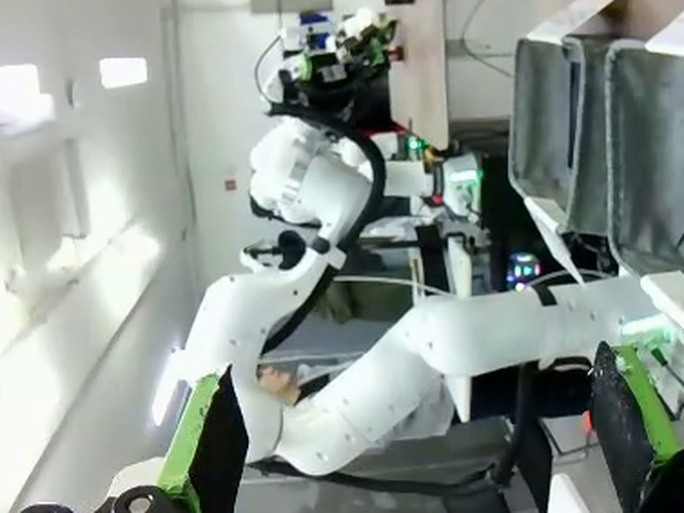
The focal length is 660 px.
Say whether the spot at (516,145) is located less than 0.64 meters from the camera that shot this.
No
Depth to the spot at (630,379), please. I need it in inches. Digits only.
4.8
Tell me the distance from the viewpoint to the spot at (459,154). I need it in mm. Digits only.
2003
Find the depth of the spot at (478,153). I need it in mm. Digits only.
2003
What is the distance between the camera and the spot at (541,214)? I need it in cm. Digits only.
79.8
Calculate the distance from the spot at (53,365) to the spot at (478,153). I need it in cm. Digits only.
211.2
